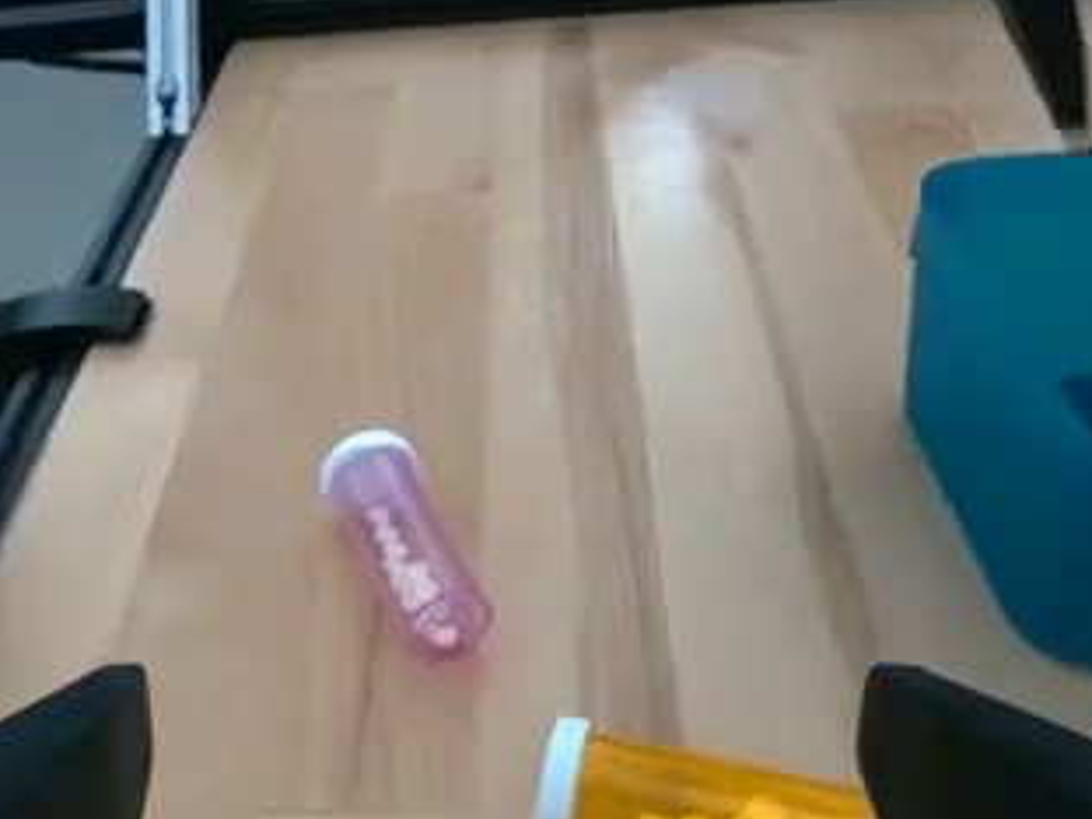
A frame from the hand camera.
Input: What's the minimum gripper opening that fits around the slim pink bottle? Use a full sentence.
Output: The span of the slim pink bottle from edge to edge is 2.2 cm.
Input: What's the real length of the slim pink bottle, longest dimension? Use a full sentence.
Output: Tip to tip, the slim pink bottle measures about 6.5 cm.
Input: Based on this photo, what's the distance between the slim pink bottle seen at (x=369, y=470) and the teal bin seen at (x=1062, y=239)? Use a full sentence.
Output: As the crow flies, the slim pink bottle seen at (x=369, y=470) to the teal bin seen at (x=1062, y=239) is 19.7 cm.
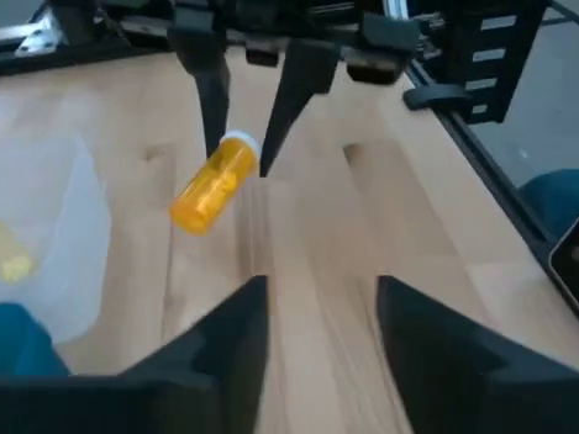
Input: What's the minimum gripper opening that fits around the amber medicine bottle seen at (x=195, y=208)? Use a full sentence.
Output: The span of the amber medicine bottle seen at (x=195, y=208) from edge to edge is 2.3 cm.
Input: What's the real length of the amber medicine bottle seen at (x=195, y=208), longest dimension? Use a full sentence.
Output: Tip to tip, the amber medicine bottle seen at (x=195, y=208) measures about 6.5 cm.
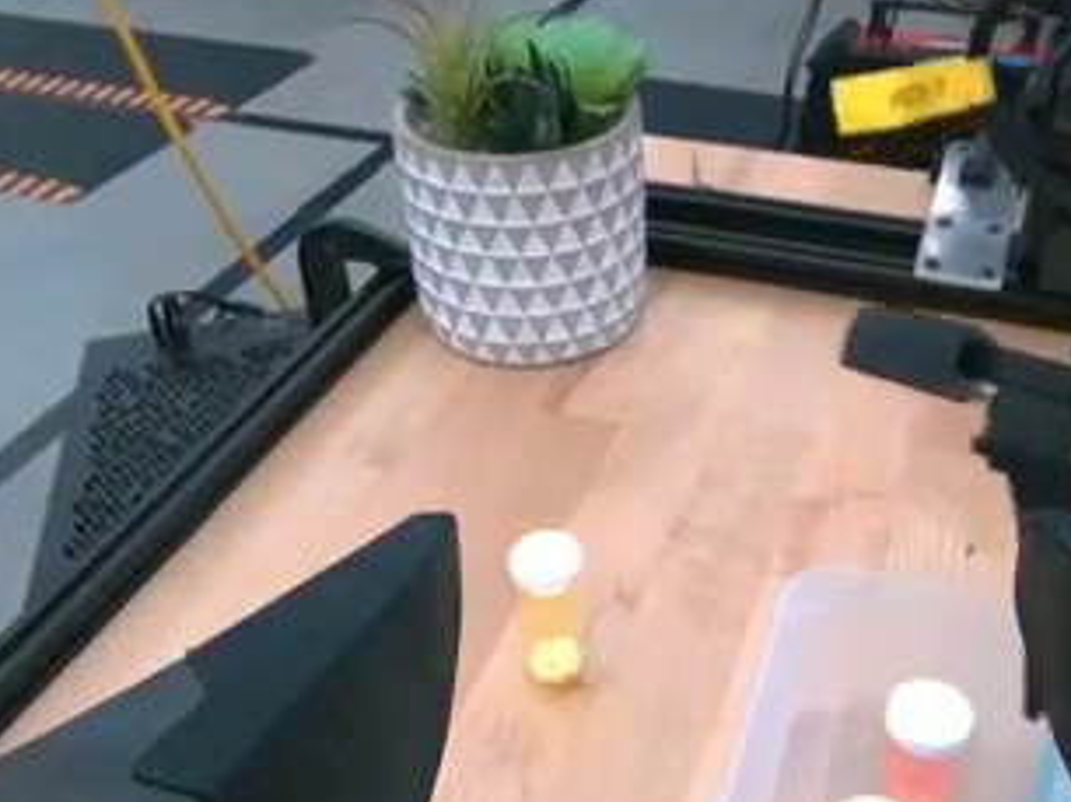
Input: What's the minimum gripper opening that fits around the potted plant? Use a full sentence.
Output: The span of the potted plant from edge to edge is 12.2 cm.
Input: What's the real length of the potted plant, longest dimension? Use a full sentence.
Output: Tip to tip, the potted plant measures about 17.5 cm.
